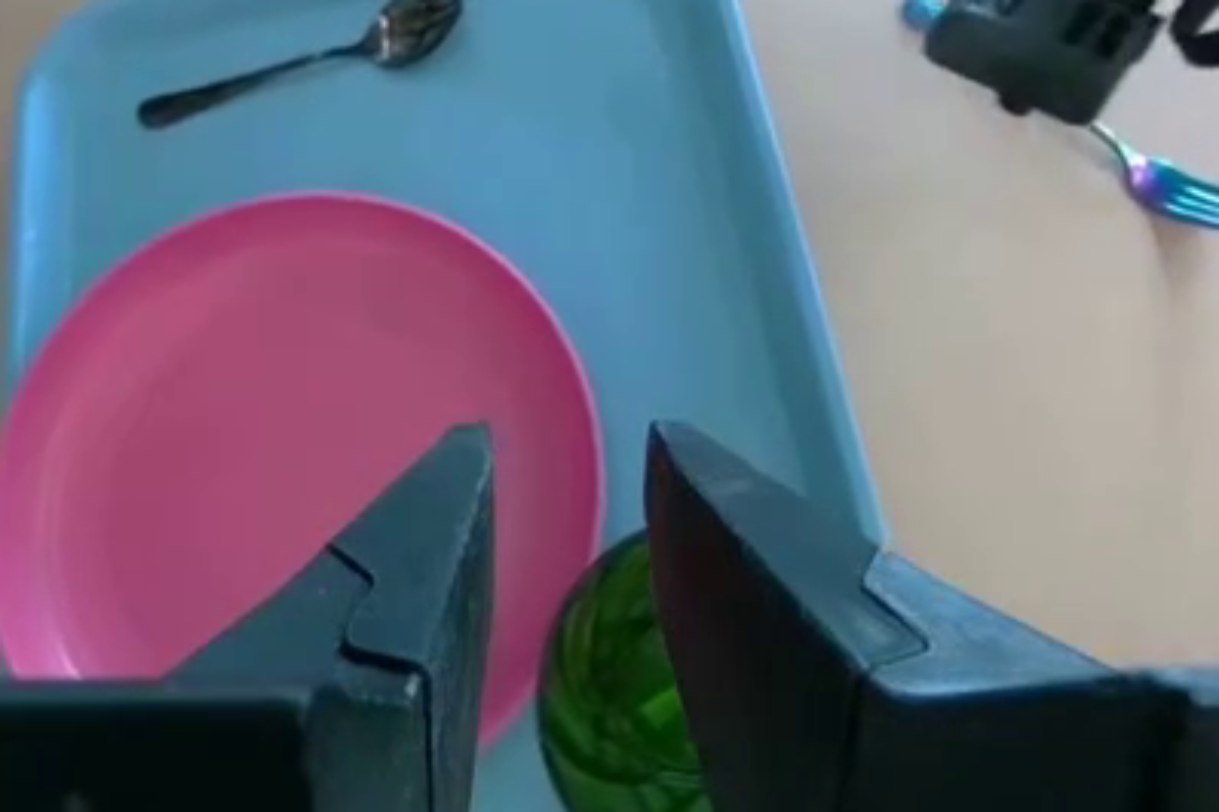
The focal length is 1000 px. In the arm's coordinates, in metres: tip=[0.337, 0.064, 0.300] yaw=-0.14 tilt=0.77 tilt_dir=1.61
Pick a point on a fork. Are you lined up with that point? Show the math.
Fork: pixel (1180, 194)
Where the gripper would land if lowered vertically: (651, 655)
Offset right in the picture ≈ 0.239 m
Offset up in the picture ≈ 0.187 m
Picture right, in the arm's axes = (cos(yaw), sin(yaw)) = (cos(-0.14), sin(-0.14)) = (0.990, -0.140)
Picture up, in the arm's axes = (-sin(yaw), cos(yaw)) = (0.140, 0.990)
Move = offset right × picture right + offset up × picture up = 0.239 × (0.990, -0.140) + 0.187 × (0.140, 0.990) = (0.263, 0.152) m
Target = tip + move = (0.337, 0.064) + (0.263, 0.152) = (0.600, 0.216) m
Length of the move = √(0.263² + 0.152²) = 0.304 m
Lined up (within 0.02 m)? 0.304 ≥ 0.02, so no
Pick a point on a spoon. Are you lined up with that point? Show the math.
Spoon: pixel (411, 26)
Where the gripper would land if lowered vertically: (651, 655)
Offset right in the picture ≈ -0.100 m
Offset up in the picture ≈ 0.294 m
Picture right, in the arm's axes = (cos(yaw), sin(yaw)) = (cos(-0.14), sin(-0.14)) = (0.990, -0.140)
Picture up, in the arm's axes = (-sin(yaw), cos(yaw)) = (0.140, 0.990)
Move = offset right × picture right + offset up × picture up = -0.100 × (0.990, -0.140) + 0.294 × (0.140, 0.990) = (-0.058, 0.305) m
Target = tip + move = (0.337, 0.064) + (-0.058, 0.305) = (0.279, 0.369) m
Length of the move = √((-0.058)² + 0.305²) = 0.310 m
Lined up (within 0.02 m)? 0.310 ≥ 0.02, so no
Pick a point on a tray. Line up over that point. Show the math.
Tray: pixel (574, 133)
Where the gripper would land if lowered vertically: (651, 655)
Offset right in the picture ≈ -0.023 m
Offset up in the picture ≈ 0.232 m
Picture right, in the arm's axes = (cos(yaw), sin(yaw)) = (cos(-0.14), sin(-0.14)) = (0.990, -0.140)
Picture up, in the arm's axes = (-sin(yaw), cos(yaw)) = (0.140, 0.990)
Move = offset right × picture right + offset up × picture up = -0.023 × (0.990, -0.140) + 0.232 × (0.140, 0.990) = (0.010, 0.233) m
Target = tip + move = (0.337, 0.064) + (0.010, 0.233) = (0.347, 0.297) m
Length of the move = √(0.010² + 0.233²) = 0.233 m
Lined up to begin with (within 0.02 m)? 0.233 ≥ 0.02, so no
